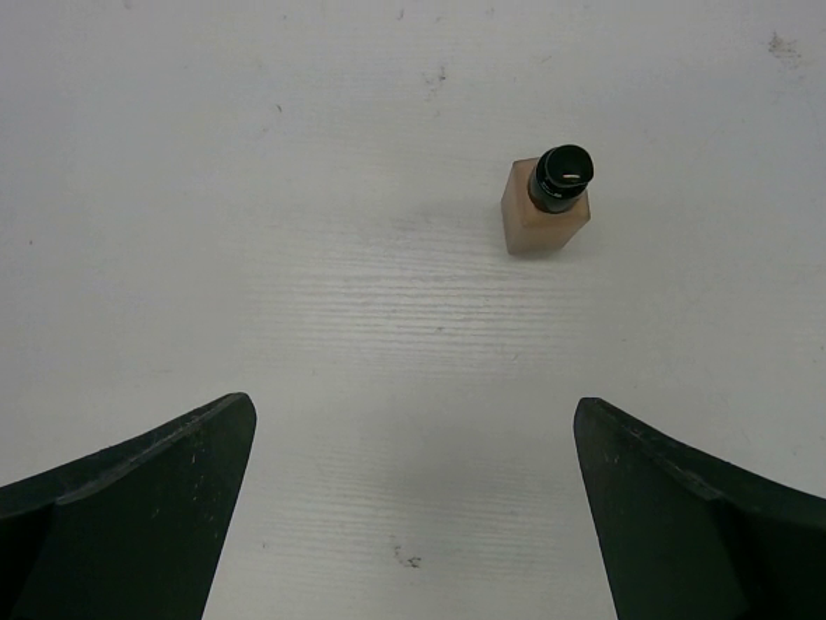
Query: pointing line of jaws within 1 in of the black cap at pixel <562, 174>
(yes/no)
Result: no
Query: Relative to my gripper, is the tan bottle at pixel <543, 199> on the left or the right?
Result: right
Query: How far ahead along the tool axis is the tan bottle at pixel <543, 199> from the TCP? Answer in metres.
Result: 0.108 m
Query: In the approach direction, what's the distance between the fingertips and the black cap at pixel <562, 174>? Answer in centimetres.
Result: 10.3 cm
